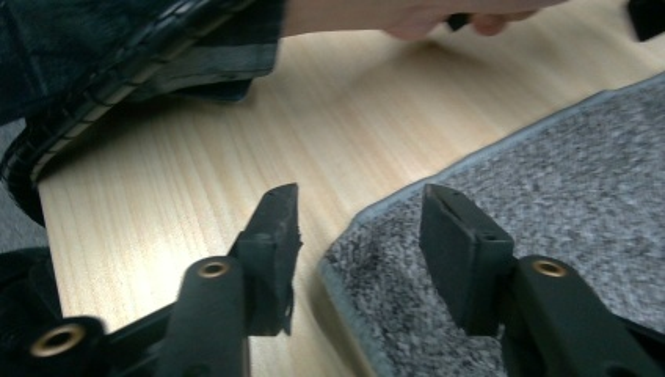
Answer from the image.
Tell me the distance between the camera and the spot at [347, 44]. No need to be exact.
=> Around 18 cm.
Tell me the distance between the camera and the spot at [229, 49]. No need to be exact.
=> Around 13 cm.
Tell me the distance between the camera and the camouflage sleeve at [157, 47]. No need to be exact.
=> Around 11 cm.
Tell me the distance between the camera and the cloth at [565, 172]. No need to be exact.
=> Around 15 cm.
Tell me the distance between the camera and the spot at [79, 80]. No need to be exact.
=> Around 12 cm.
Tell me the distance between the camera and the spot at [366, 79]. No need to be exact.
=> Around 17 cm.
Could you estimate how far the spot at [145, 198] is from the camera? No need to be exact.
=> Around 14 cm.
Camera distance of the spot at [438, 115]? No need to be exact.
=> Around 16 cm.
